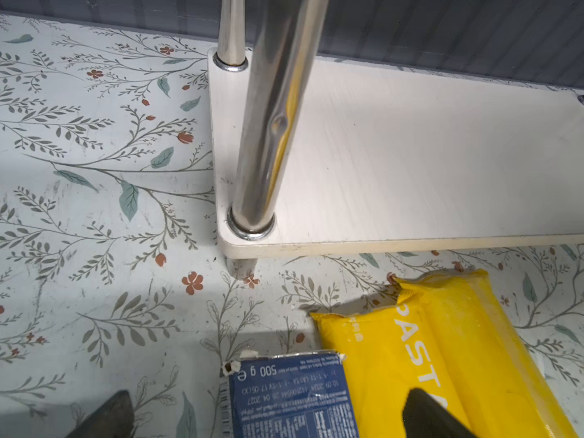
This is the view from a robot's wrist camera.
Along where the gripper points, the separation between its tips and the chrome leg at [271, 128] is 2 inches.
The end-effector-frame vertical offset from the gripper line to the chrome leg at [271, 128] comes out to 3 inches up.
